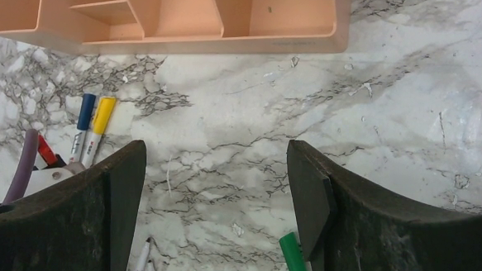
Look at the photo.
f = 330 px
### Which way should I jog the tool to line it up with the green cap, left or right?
right

